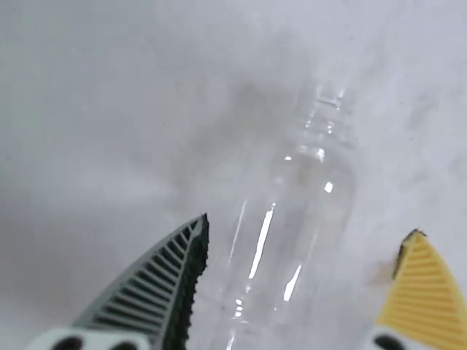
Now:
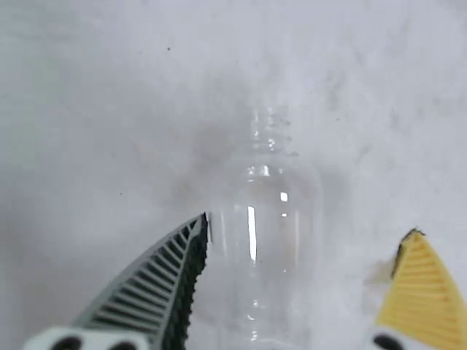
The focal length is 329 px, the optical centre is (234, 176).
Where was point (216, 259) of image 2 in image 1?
[233, 224]
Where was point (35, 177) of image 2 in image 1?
[74, 61]
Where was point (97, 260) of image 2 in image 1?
[105, 179]
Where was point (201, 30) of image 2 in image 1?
out of view
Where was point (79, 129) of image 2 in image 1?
[151, 31]
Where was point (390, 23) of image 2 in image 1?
out of view
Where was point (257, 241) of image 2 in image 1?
[281, 223]
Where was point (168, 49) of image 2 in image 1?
out of view
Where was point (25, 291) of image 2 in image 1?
[3, 181]
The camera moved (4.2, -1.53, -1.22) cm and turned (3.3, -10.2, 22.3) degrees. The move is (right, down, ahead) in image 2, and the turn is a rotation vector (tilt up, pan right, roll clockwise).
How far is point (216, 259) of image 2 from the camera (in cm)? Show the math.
Same point in image 1: (233, 224)
Lens distortion: small
With the camera's turn undone = (233, 224) rotated by (-3.3, 10.2, -22.3) degrees = (314, 229)
Disparity in x = 314 − 216 = 98 px
Pixels from centre = 314 − 234 = 80 px
Depth = (focal length × move right − pixels from centre × move ahead) / disparity = (329 × 4.2 − 80 × (-1.22)) / 98 = (1381.8 − (-97.6)) / 98 = 1479.4 / 98 = 15.1 cm
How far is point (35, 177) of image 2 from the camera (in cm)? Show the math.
Same point in image 1: (74, 61)
Lens distortion: small
With the camera's turn undone = (74, 61) rotated by (-3.3, 10.2, -22.3) degrees = (117, 141)
Disparity in x = 117 − 35 = 82 px
Pixels from centre = 117 − 234 = -117 px
Depth = (focal length × move right − pixels from centre × move ahead) / disparity = (329 × 4.2 − (-117) × (-1.22)) / 82 = (1381.8 − 142.74) / 82 = 1239.06 / 82 = 15.1 cm
